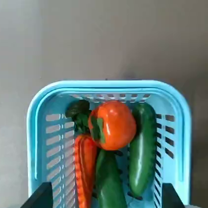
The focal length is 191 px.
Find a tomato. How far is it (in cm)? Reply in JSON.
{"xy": [112, 124], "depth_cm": 29.7}
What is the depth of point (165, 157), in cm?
28.8
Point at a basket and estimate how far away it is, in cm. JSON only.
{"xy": [37, 135], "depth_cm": 23.7}
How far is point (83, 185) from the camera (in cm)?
35.2
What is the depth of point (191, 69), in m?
0.368
